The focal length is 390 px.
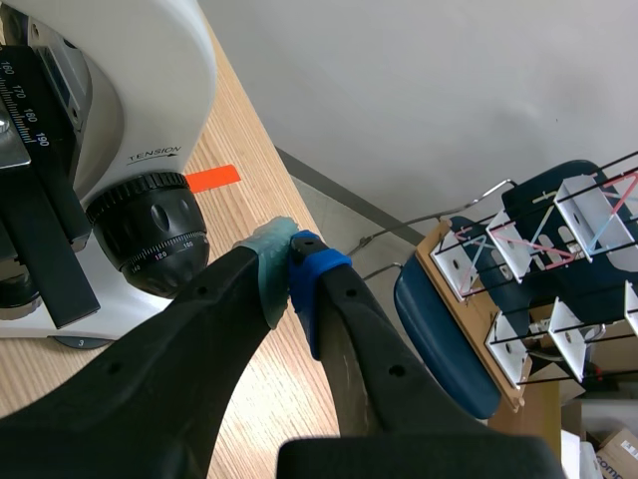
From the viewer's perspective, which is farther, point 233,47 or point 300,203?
point 233,47

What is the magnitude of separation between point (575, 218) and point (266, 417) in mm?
830

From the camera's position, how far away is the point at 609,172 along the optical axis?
3.613 ft

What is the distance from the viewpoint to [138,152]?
0.18 metres

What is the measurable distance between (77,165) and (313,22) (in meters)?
0.90

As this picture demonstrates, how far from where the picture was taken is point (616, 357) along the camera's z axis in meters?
1.37

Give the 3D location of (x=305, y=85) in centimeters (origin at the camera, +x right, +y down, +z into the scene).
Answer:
(-5.6, -42.6, 109.1)

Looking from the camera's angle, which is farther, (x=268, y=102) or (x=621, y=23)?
(x=268, y=102)

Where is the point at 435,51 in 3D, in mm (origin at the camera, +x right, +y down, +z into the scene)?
(274, -465, 968)

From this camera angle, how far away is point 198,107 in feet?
0.55

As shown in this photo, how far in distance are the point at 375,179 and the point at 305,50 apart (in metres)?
0.54

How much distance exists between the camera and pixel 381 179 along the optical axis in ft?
4.61

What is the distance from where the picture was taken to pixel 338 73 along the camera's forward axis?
3.450ft

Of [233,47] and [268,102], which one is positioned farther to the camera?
[268,102]

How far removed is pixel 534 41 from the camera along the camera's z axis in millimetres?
916

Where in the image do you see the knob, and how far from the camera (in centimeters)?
(149,234), 19.1 centimeters

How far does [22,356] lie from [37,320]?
0.05 metres

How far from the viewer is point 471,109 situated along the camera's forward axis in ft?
3.63
